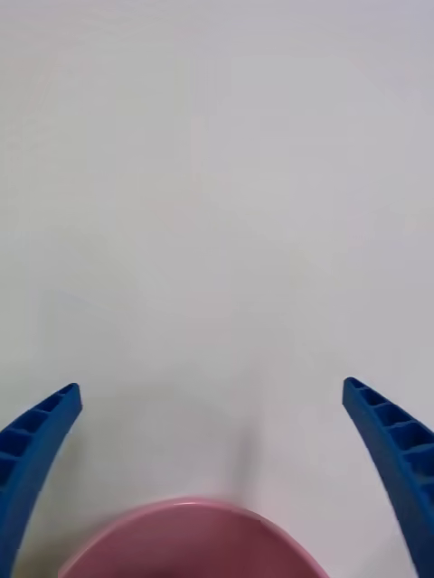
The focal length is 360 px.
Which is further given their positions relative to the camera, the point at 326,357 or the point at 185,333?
the point at 326,357

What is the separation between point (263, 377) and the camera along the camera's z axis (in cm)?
21.6

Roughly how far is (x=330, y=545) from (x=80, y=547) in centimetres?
20.1

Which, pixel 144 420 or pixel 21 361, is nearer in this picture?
pixel 21 361

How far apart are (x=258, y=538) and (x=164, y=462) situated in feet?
0.254

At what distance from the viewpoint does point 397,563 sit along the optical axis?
0.324m

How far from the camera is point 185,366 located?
0.197 meters

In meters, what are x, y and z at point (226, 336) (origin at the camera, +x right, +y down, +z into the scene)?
(0.006, 0.025, 0.199)

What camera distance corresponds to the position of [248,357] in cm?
20.7

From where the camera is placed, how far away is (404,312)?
233 mm

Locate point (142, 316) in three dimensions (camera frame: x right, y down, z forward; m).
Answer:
(-0.037, 0.013, 0.182)

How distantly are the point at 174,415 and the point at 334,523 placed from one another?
0.598 feet

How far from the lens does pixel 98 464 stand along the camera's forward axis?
0.662 feet

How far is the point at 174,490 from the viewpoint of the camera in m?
0.225

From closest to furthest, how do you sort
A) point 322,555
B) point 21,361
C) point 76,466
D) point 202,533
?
point 21,361, point 76,466, point 202,533, point 322,555

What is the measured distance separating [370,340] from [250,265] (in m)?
0.100

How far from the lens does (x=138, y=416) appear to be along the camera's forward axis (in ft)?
0.653

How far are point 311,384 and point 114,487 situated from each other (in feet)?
0.447

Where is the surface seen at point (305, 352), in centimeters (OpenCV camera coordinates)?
(5.5, 3.8, 21.8)

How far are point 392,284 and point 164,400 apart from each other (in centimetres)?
15.8

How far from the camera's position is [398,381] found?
252 millimetres

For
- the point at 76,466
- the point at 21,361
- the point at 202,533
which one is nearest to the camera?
the point at 21,361

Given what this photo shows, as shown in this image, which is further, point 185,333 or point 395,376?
point 395,376
